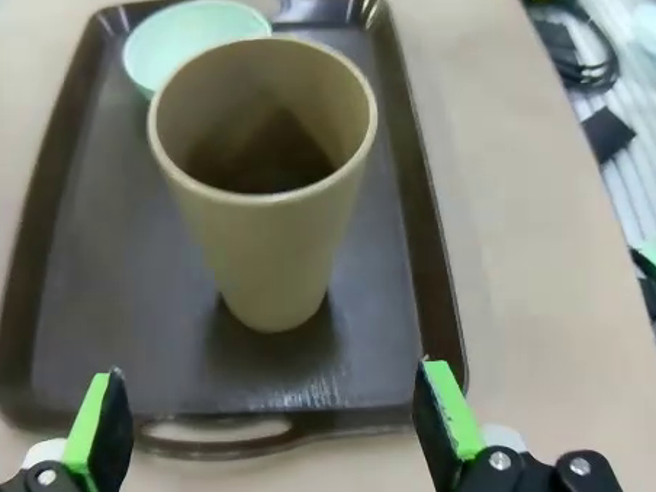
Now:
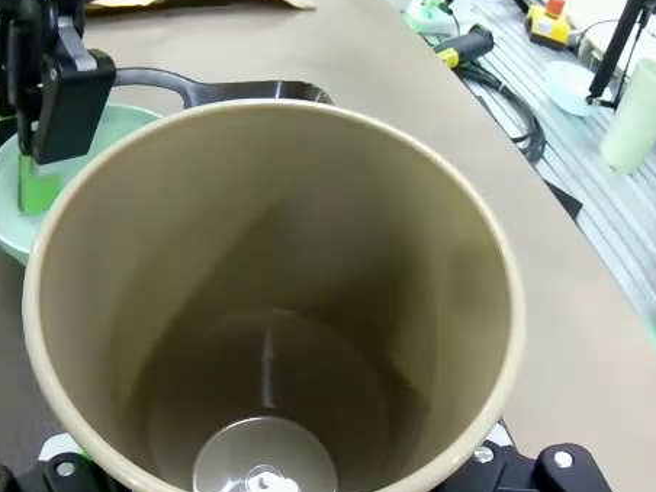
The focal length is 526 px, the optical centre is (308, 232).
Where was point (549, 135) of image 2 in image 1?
[624, 70]
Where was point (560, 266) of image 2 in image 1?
[557, 159]
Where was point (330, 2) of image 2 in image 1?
out of view
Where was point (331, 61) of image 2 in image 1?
out of view
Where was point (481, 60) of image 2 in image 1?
out of view
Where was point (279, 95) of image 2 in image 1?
[355, 3]
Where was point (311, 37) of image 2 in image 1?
out of view
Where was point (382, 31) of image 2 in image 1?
out of view
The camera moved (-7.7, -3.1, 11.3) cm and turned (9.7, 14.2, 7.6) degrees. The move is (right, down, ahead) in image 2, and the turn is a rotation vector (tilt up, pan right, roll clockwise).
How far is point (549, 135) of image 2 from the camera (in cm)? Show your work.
In image 1: (624, 70)
Lens distortion: too large to triangulate
Depth ≈ 70.4 cm
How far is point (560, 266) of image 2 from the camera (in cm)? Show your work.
In image 1: (557, 159)
Lens distortion: too large to triangulate
Depth ≈ 33.1 cm
